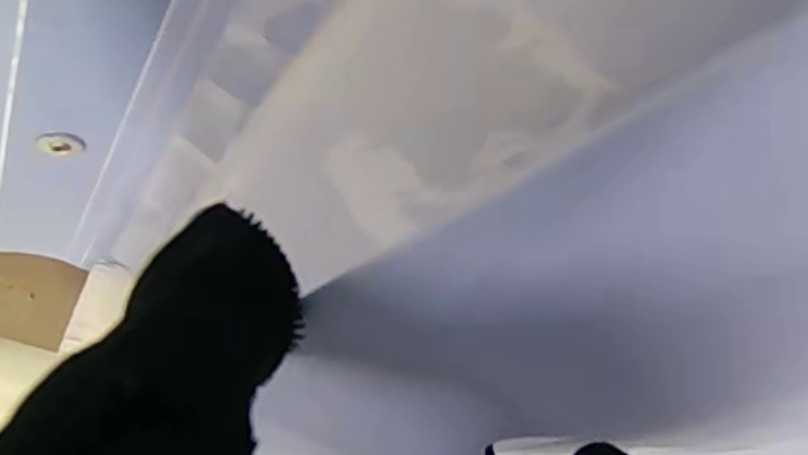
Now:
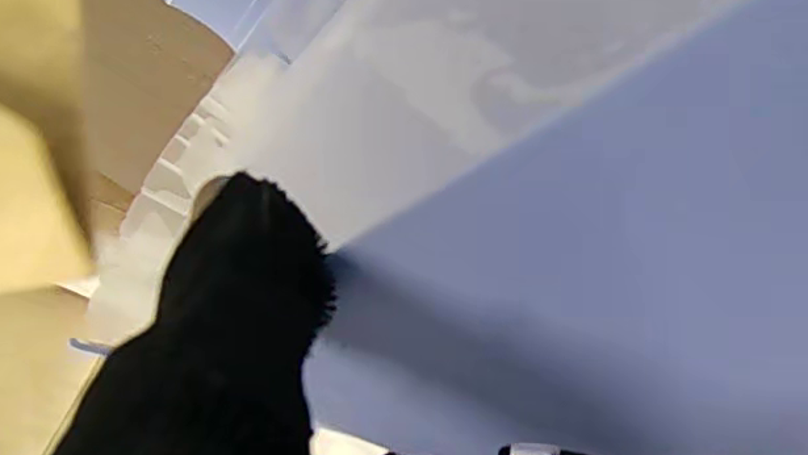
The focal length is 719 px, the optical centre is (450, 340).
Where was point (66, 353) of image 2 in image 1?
out of view
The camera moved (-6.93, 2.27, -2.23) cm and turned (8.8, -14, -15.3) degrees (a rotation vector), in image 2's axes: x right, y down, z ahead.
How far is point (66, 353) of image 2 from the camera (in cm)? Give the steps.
Same point in image 1: out of view, so can't triangulate
Depth by eye ≈ 48.4 cm
